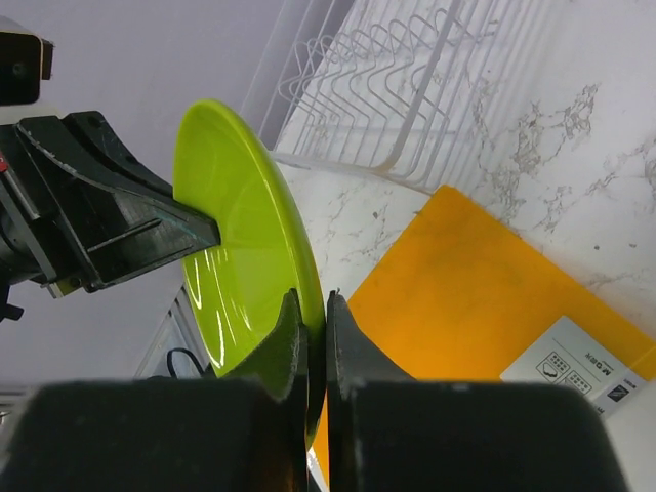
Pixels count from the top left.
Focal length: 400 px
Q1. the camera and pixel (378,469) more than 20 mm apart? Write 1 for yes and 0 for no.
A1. 1

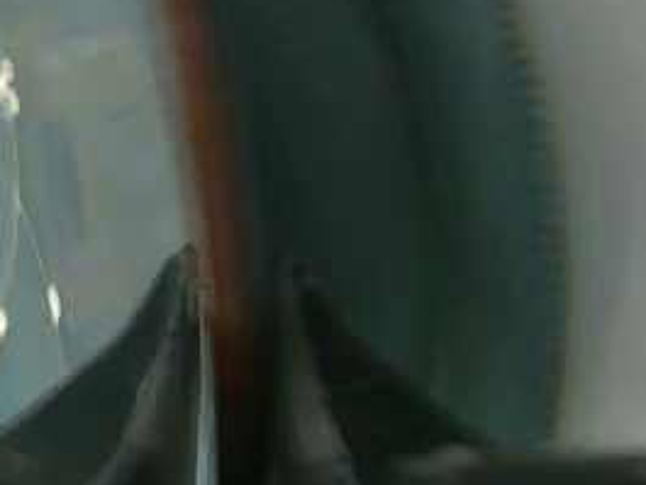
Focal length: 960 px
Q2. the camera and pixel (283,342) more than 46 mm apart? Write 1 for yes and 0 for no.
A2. 1

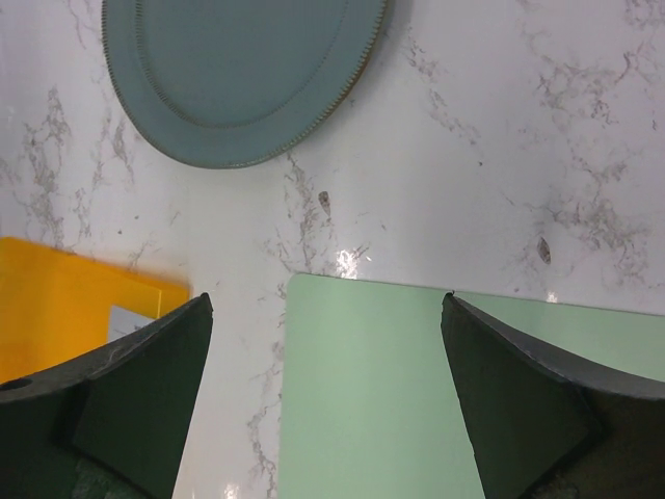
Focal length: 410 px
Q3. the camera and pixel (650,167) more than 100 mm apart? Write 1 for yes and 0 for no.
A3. 1

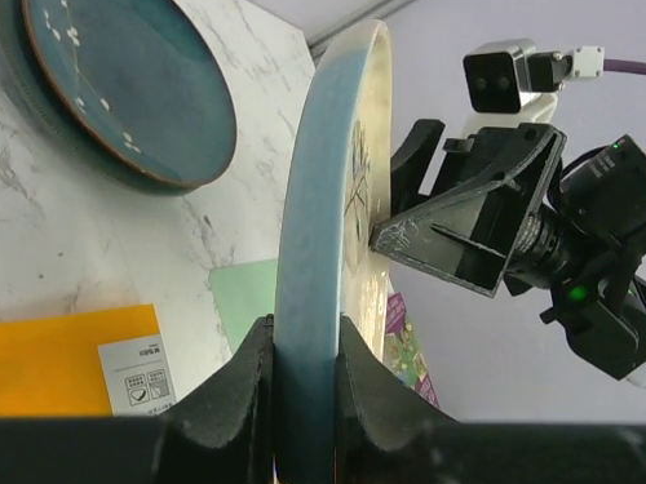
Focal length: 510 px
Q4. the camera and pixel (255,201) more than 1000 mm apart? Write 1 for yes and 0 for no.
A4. 0

